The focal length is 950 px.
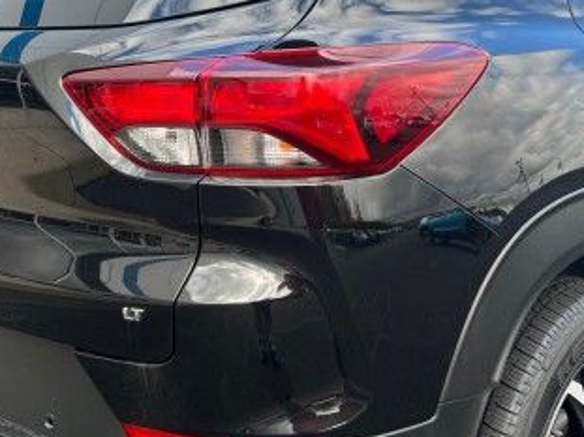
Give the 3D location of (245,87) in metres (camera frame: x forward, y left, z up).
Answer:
(1.60, 0.08, 0.22)

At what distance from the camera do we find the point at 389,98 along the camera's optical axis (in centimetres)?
165

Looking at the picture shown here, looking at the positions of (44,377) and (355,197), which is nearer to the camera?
(355,197)

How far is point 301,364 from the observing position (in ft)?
5.38

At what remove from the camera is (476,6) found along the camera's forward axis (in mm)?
1874

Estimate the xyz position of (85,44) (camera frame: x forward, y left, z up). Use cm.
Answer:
(179, 38, 32)

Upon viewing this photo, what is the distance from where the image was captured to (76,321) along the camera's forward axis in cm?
179

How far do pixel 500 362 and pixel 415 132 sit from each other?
50 cm

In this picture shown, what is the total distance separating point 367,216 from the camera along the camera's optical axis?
162cm

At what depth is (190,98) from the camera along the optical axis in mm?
1628

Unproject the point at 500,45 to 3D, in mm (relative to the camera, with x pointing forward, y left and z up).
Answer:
(1822, -408, 339)

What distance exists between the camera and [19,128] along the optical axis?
1.84 metres

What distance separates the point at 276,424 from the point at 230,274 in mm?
278

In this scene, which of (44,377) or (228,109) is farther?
(44,377)

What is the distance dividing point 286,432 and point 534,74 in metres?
0.85

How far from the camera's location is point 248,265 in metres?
1.63

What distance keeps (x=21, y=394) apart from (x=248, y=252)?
2.18 feet

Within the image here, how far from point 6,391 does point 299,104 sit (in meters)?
0.91

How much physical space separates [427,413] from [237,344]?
39 cm

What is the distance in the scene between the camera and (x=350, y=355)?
165 cm
